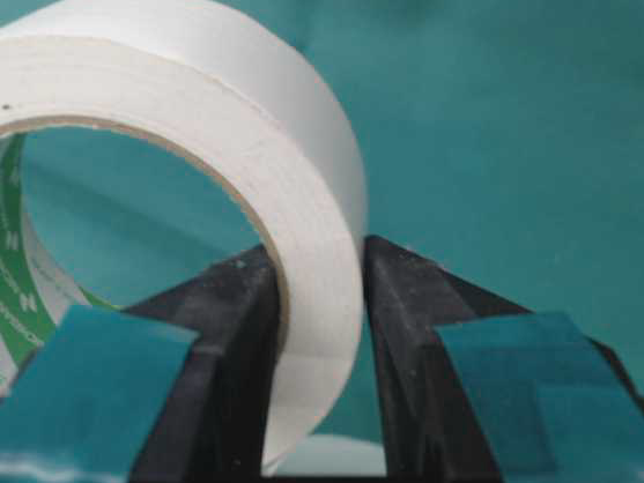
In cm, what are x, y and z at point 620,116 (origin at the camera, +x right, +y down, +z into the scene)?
(11.9, -5.0, 29.5)

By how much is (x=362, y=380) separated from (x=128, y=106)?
27.2 cm

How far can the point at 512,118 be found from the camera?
314 millimetres

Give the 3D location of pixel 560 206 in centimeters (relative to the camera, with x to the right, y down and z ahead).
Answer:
(10.0, -1.5, 31.1)

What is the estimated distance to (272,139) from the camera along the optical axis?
0.382 ft

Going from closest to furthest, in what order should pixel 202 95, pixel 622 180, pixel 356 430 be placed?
pixel 202 95 → pixel 622 180 → pixel 356 430

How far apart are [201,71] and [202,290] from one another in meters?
0.034

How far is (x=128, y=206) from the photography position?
1.359ft

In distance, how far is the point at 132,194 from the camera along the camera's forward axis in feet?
1.349

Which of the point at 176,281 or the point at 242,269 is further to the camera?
the point at 176,281

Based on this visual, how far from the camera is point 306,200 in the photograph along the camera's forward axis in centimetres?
12.2

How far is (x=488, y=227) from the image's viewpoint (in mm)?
326

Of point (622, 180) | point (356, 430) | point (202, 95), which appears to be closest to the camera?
point (202, 95)

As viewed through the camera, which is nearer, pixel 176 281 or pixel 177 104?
pixel 177 104

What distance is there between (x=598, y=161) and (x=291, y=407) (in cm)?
20.6

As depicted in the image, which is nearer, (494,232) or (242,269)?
(242,269)

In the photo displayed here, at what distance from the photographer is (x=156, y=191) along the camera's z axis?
1.321ft

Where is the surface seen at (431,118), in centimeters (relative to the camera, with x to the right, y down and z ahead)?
(4.9, -5.5, 33.0)

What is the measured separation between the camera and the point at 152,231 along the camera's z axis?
0.410m

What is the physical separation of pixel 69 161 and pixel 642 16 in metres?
0.308

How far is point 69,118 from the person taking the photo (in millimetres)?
115

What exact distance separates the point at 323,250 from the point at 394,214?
22.1cm

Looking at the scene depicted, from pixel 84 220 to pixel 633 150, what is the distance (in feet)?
0.975
